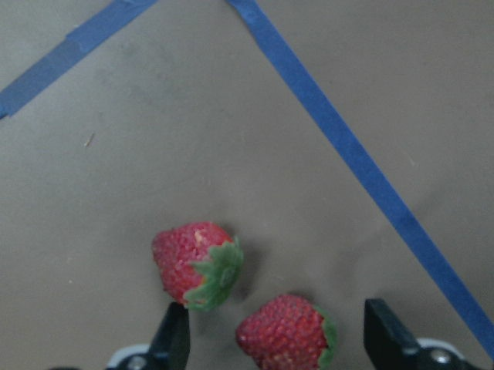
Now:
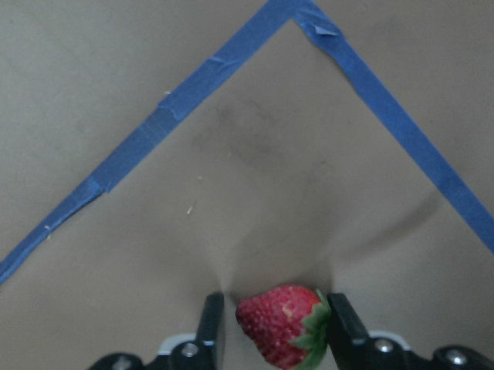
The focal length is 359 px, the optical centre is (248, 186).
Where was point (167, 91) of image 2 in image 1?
[76, 24]
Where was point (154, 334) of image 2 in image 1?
[41, 265]
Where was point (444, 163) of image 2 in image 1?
[343, 124]
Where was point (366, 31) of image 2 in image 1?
out of view
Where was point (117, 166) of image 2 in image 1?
[21, 92]
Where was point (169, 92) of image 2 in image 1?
[78, 25]
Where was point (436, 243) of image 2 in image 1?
[332, 205]
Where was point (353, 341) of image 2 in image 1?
on the gripper
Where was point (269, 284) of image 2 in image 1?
[161, 227]
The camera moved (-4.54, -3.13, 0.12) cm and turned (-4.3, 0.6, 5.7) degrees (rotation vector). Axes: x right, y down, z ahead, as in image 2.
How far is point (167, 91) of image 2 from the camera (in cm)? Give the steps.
Same point in image 1: (76, 24)
Lens distortion: small
Corrected for the turn = (76, 24) rotated by (4.3, -0.6, -5.7) degrees = (48, 9)
Parallax in x = 48 - 167 = -119 px
Pixels from centre = 48 - 248 = -200 px
Depth = (focal length * move right - pixels from centre * move ahead) / parallax = (359 * (-4.54) - (-200) * 0.12) / (-119) = (-1629.86 - (-24)) / (-119) = -1605.86 / (-119) = 13.5 cm
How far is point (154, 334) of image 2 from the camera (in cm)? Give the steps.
Same point in image 1: (41, 265)
Lens distortion: small
Corrected for the turn = (41, 265) rotated by (4.3, -0.6, -5.7) degrees = (47, 258)
Parallax in x = 47 - 154 = -107 px
Pixels from centre = 47 - 248 = -201 px
Depth = (focal length * move right - pixels from centre * move ahead) / parallax = (359 * (-4.54) - (-201) * 0.12) / (-107) = (-1629.86 - (-24.12)) / (-107) = -1605.74 / (-107) = 15.0 cm
